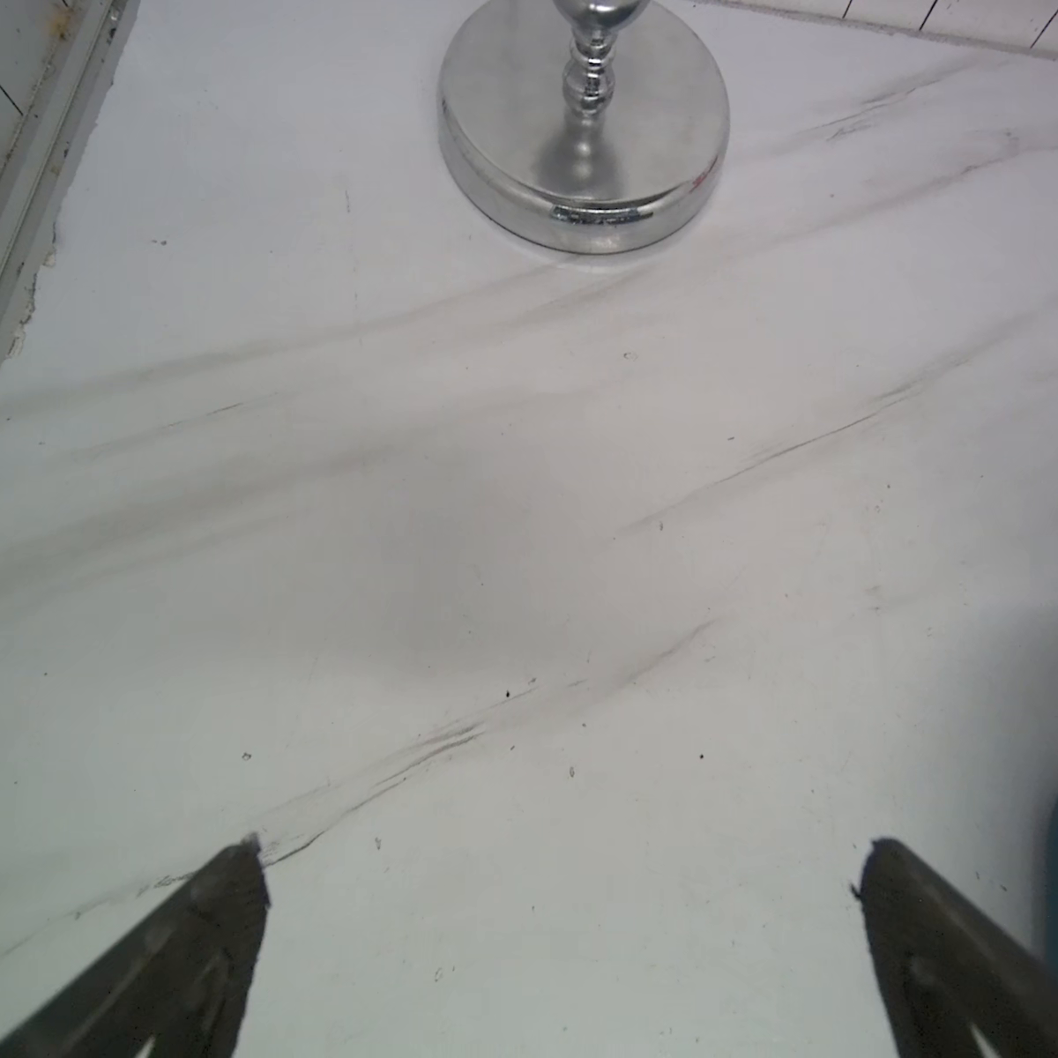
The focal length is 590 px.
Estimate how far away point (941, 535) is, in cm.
26.0
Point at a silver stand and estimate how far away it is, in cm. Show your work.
Location: (584, 130)
Edge pixels: (440, 126), (728, 126)
Size in pixels = 728 - 440 = 288 px
Real size ≈ 14.2 cm
Distance = focal length · real size / size in pixels = 590 · 14.2 / 288 = 29.1 cm
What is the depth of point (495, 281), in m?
0.28
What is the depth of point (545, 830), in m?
0.21
